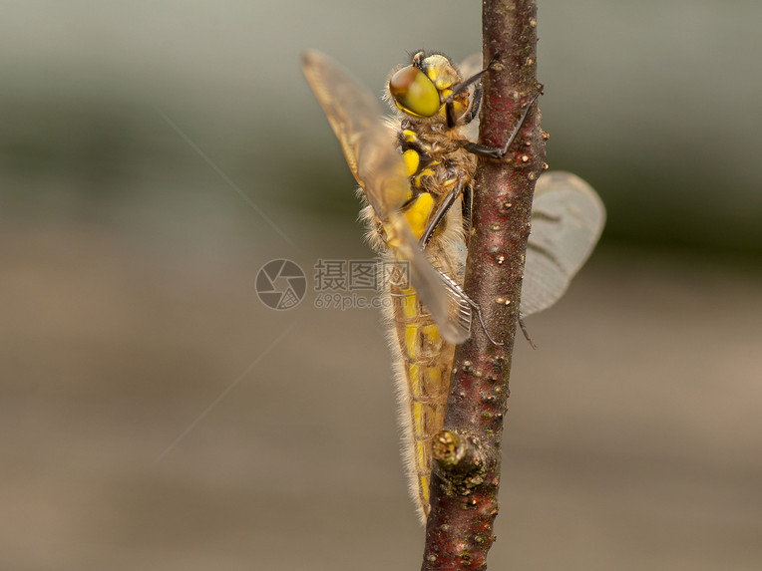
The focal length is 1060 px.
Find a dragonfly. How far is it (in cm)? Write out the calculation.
Position in the image: (438, 218)
Edge pixels: (414, 55), (422, 521)
Apparent span = sqrt((422 - 414)^2 + (521 - 55)^2) = 466 px
True span ≈ 4.3 cm
Depth = focal length * true span / apparent span = 1060 * 4.3 / 466 = 9.8 cm
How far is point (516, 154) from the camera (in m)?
0.077
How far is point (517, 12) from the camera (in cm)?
7.4
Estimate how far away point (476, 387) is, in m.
0.079
